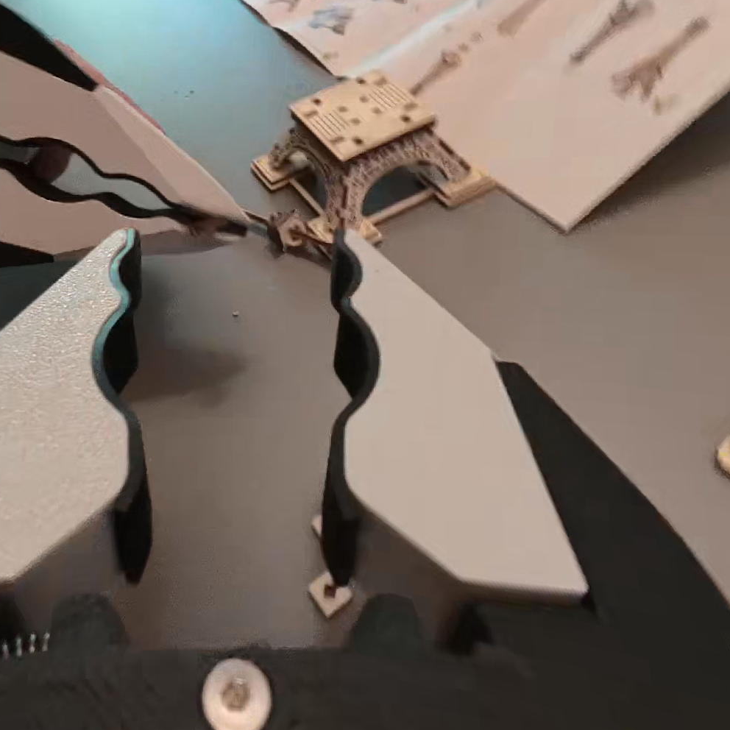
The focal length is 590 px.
As for the point at (x=708, y=530) and the point at (x=377, y=537), the farther away is the point at (x=708, y=530).
Measured from the camera, the point at (x=23, y=452) is 2.8 inches away.
Seen from the camera, the point at (x=462, y=437) lies at a depth of 3.4 inches.
From the viewpoint of this photo, the point at (x=300, y=118) is 10.0 inches away.
Relative to the camera, the point at (x=500, y=525) sits at a depth of 3.0 inches.
The distance separating the point at (x=462, y=437) and the point at (x=527, y=564) is roughly 0.7 inches.
The segment joining the point at (x=300, y=118) and the point at (x=377, y=537) has a length of 8.8 inches.
Judging by eye, the point at (x=527, y=564) is 2.9 inches from the camera.
